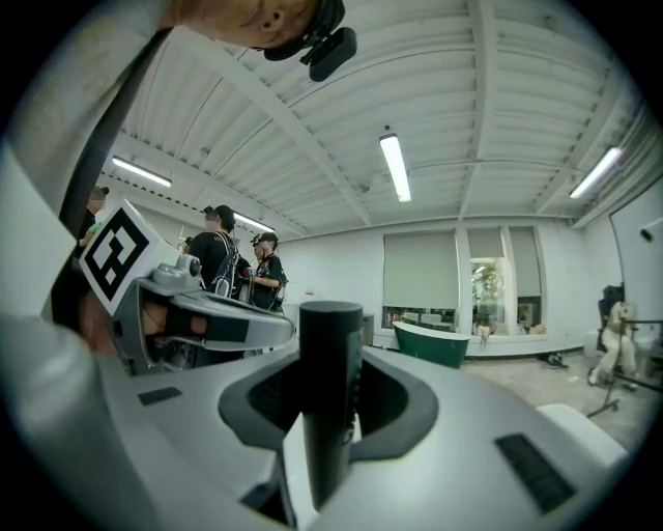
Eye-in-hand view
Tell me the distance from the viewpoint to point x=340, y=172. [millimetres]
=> Around 2126mm.
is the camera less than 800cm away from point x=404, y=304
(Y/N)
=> Y.
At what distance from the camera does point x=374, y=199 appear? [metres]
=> 2.79m or so.
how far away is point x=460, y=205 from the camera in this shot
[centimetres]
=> Looks like 234cm.
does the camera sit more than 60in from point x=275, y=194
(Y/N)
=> Y.
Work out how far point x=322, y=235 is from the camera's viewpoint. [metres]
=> 4.22m from the camera.
